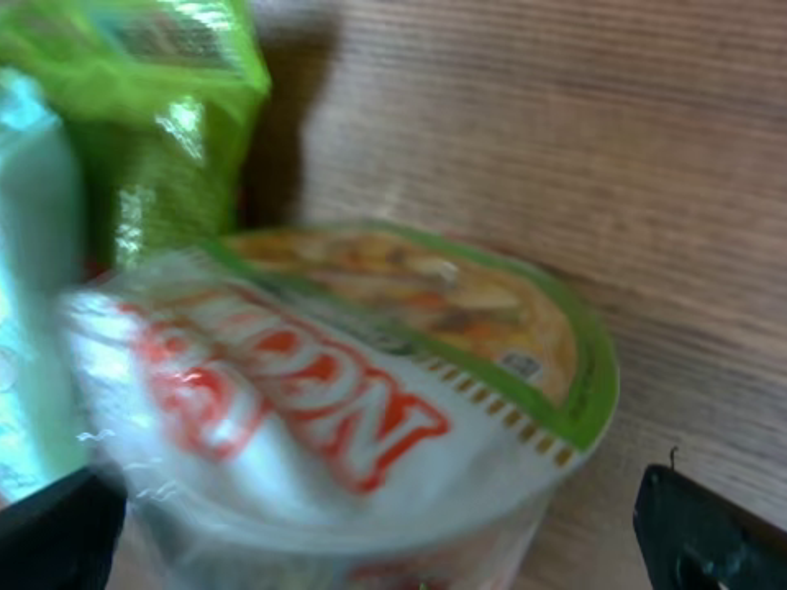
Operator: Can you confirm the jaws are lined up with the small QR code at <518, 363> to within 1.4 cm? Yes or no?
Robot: no
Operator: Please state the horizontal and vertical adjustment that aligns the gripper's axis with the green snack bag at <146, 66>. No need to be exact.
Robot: left: 6 cm and up: 7 cm
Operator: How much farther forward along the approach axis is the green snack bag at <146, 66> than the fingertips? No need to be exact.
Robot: 7 cm
